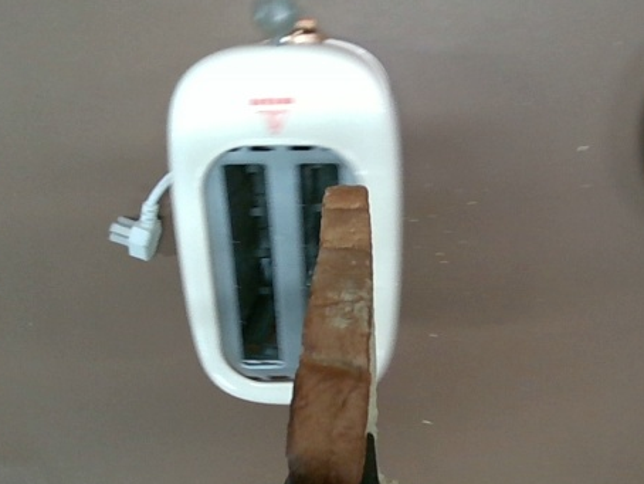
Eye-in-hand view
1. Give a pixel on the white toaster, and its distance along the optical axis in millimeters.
x=282, y=122, 292mm
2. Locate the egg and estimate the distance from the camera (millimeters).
Not in view.
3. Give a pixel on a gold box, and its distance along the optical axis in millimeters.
Not found.
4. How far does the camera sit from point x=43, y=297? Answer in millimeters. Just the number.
520
